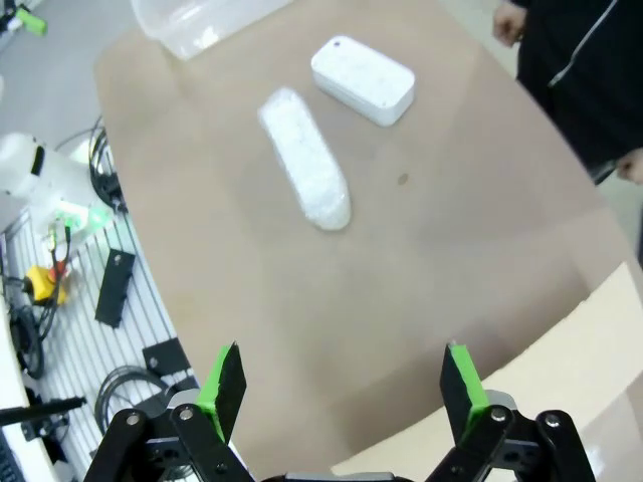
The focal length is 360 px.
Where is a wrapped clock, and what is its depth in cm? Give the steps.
Pixel: (304, 173)
Opposite edges: (285, 171), (329, 150)
Size in pixels = √((329 - 285)² + (171 - 150)²) = 49 px
Physical size ≈ 5.3 cm
Depth = focal length × physical size / size in pixels = 360 × 5.3 / 49 = 38.9 cm
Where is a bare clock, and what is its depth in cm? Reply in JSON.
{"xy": [364, 79], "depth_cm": 42.5}
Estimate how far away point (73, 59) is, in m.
1.814
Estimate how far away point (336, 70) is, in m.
0.434
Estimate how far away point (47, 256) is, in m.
0.683
